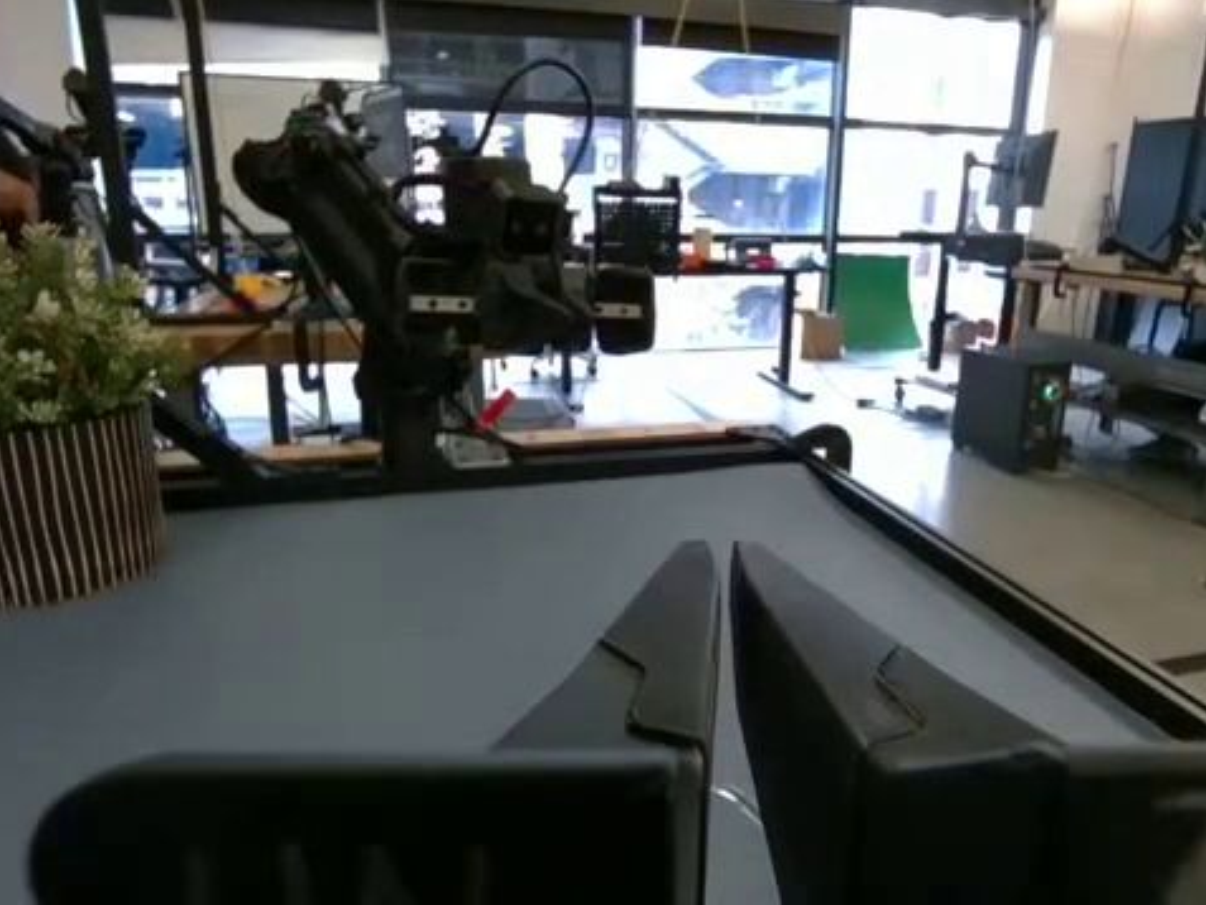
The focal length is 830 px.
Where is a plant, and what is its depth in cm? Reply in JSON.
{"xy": [11, 345], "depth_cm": 46.2}
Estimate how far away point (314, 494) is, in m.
0.68
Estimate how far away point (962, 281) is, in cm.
454.1
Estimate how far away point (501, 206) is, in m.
0.56
